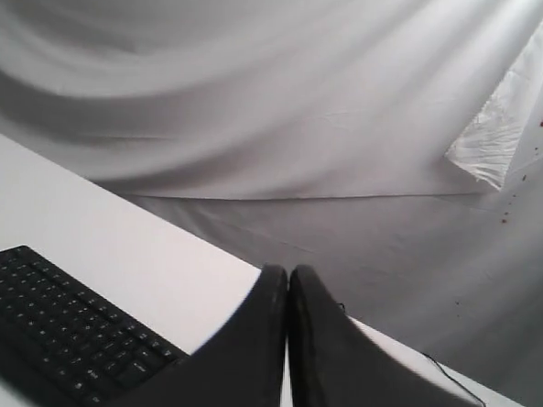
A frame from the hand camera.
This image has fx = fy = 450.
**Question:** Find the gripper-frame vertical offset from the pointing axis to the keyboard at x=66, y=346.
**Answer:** 9.4 inches down

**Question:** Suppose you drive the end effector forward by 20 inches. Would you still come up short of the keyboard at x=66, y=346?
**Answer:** No

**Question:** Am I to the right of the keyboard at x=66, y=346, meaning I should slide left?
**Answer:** Yes

